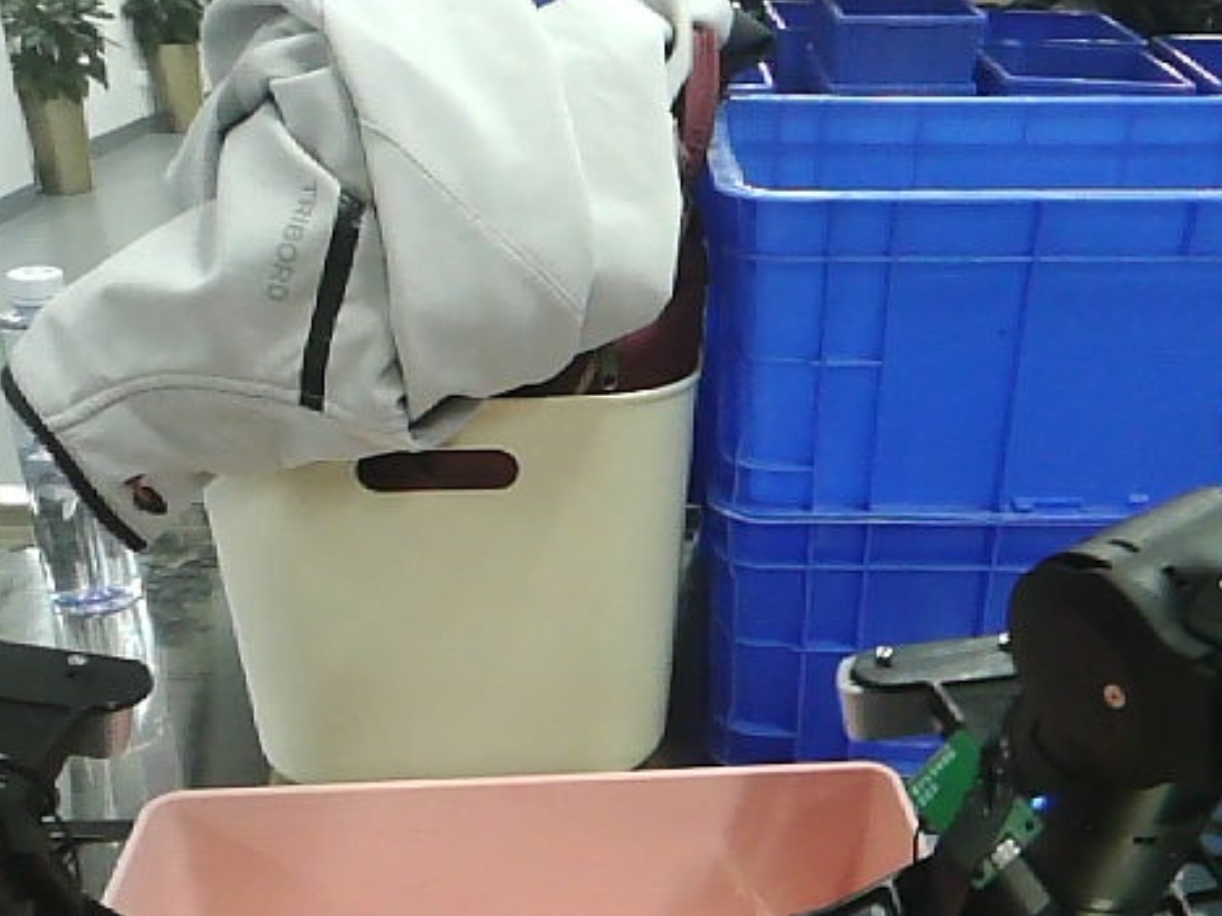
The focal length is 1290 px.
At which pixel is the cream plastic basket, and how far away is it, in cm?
(493, 595), 64.9 cm
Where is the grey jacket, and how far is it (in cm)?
(404, 189), 48.2 cm
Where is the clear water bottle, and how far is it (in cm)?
(92, 590), 89.5 cm
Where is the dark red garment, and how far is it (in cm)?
(665, 357), 63.8 cm
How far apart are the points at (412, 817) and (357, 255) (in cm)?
23.6
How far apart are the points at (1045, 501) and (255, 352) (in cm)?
38.2
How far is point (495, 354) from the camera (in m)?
0.518
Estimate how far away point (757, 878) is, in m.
0.580
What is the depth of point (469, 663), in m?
0.665
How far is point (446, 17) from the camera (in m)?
0.542
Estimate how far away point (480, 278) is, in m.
0.498
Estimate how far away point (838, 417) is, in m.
0.628
